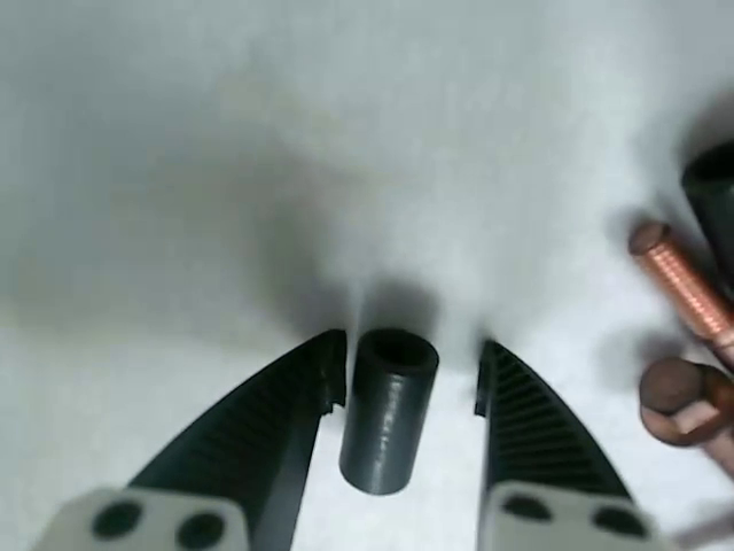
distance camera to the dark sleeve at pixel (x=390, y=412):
4.8 in
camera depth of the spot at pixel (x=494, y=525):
2.9 in
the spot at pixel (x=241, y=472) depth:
3.4 in
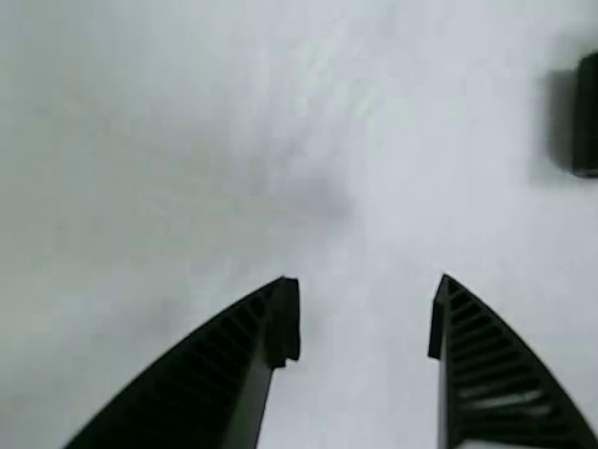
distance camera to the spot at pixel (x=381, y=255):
6.6 in
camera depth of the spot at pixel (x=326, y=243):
6.6 in
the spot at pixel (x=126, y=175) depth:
6.6 in
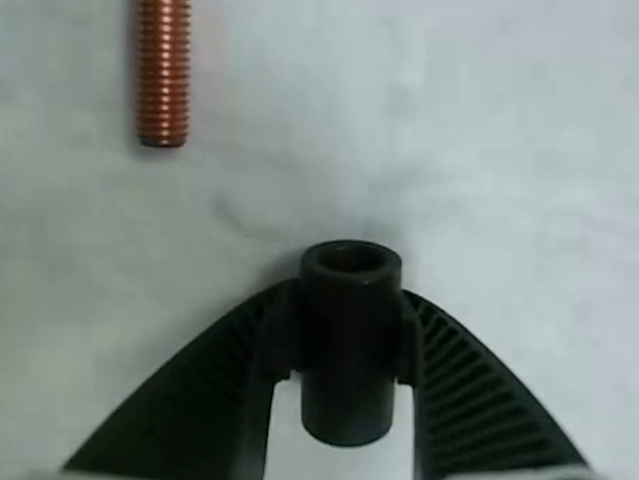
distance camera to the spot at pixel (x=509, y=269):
4.9 in
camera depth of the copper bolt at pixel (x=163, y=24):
4.4 in
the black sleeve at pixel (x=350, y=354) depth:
4.5 in
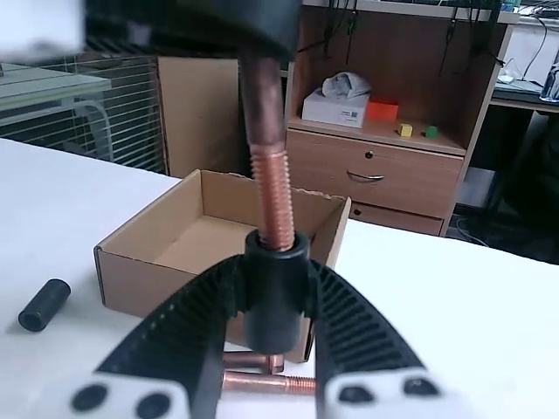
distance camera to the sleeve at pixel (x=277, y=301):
4.7 in
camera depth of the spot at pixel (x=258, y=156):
4.4 in
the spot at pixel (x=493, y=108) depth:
74.7 in
